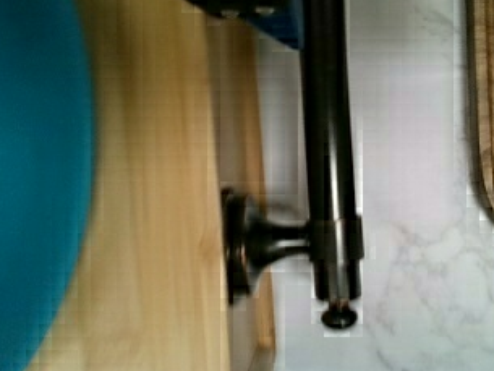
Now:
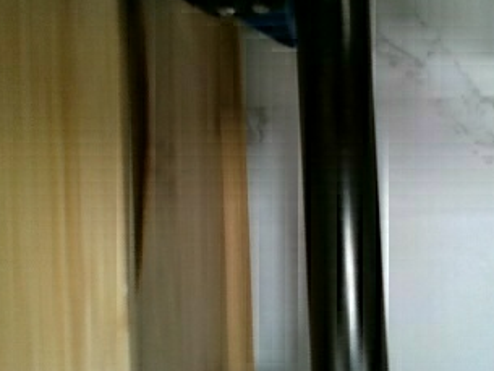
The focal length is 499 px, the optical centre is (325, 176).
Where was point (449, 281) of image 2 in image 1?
[402, 124]
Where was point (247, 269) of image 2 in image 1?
[255, 118]
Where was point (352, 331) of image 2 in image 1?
[328, 118]
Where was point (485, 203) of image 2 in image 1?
[428, 66]
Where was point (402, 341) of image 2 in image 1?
[369, 168]
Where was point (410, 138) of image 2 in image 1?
[372, 19]
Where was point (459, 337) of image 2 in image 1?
[409, 164]
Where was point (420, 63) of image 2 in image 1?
out of view
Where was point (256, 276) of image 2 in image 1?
[262, 125]
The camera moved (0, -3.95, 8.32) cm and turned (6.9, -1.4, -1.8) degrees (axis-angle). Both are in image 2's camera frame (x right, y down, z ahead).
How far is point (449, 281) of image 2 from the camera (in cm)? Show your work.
In image 1: (402, 124)
Lens distortion: small
With the camera's turn undone = (402, 124) rotated by (-6.9, 1.4, 1.8) degrees = (415, 187)
Disparity in y = 187 - 281 = -94 px
Pixels from centre = 187 - 176 = 11 px
Depth = (focal length * move down - pixels from centre * move ahead) / disparity = (499 * (-3.95) - 11 * 8.32) / (-94) = (-1971.05 - 91.52) / (-94) = -2062.57 / (-94) = 21.9 cm
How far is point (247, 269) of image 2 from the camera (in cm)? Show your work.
In image 1: (255, 118)
Lens distortion: small
With the camera's turn undone = (255, 118) rotated by (-6.9, 1.4, 1.8) degrees = (269, 176)
Disparity in y = 176 - 269 = -93 px
Pixels from centre = 176 - 176 = 0 px
Depth = (focal length * move down - pixels from centre * move ahead) / disparity = (499 * (-3.95) - 0 * 8.32) / (-93) = (-1971.05 - 0) / (-93) = -1971.05 / (-93) = 21.2 cm
